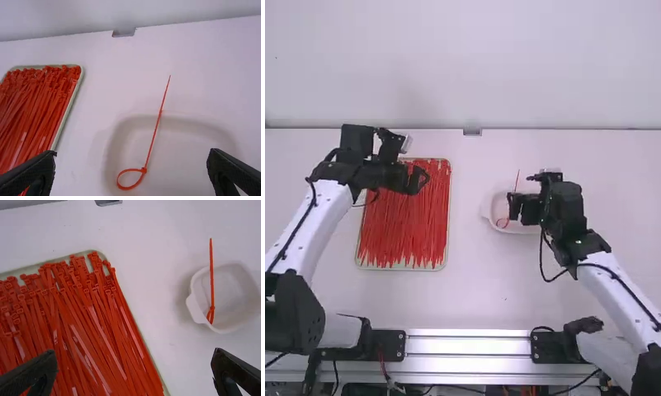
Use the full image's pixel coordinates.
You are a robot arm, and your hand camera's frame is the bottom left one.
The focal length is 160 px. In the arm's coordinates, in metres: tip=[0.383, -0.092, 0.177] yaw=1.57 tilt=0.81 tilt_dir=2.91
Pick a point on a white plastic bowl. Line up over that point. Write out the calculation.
White plastic bowl: pixel (236, 294)
Going straight down, the gripper lands at: (107, 354)
Gap right in the picture ≈ 0.322 m
Gap up in the picture ≈ 0.142 m
Picture right, in the arm's axes = (cos(yaw), sin(yaw)) = (cos(1.57), sin(1.57)) = (0.001, 1.000)
Picture up, in the arm's axes = (-sin(yaw), cos(yaw)) = (-1.000, 0.001)
Move = gap right * picture right + gap up * picture up = 0.322 * (0.001, 1.000) + 0.142 * (-1.000, 0.001) = (-0.142, 0.322) m
Goal = tip + move = (0.383, -0.092) + (-0.142, 0.322) = (0.241, 0.230) m
Distance to move = sqrt((-0.142)^2 + 0.322^2) = 0.352 m
Already lined up (within 0.02 m)? 0.352 >= 0.02, so no
